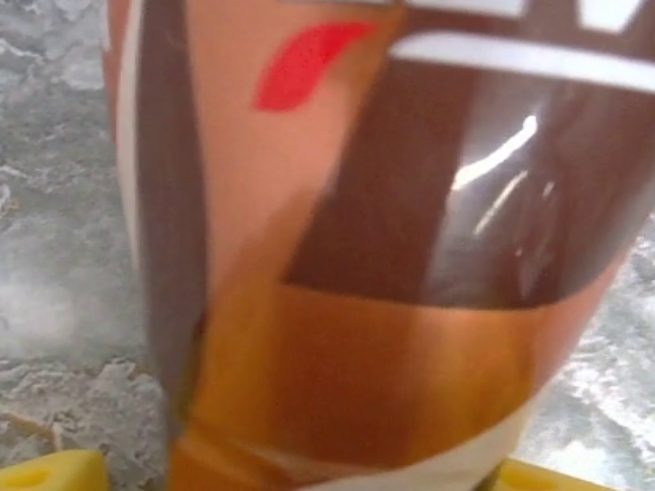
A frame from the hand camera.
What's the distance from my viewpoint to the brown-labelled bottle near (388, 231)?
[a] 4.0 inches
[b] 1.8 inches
b
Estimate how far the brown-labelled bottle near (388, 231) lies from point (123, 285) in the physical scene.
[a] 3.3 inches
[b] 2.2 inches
b
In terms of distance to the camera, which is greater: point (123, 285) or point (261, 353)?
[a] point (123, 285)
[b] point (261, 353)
a
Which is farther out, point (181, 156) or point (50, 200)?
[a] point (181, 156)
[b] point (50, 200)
b
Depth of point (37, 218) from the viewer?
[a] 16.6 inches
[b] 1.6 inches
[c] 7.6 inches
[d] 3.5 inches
d
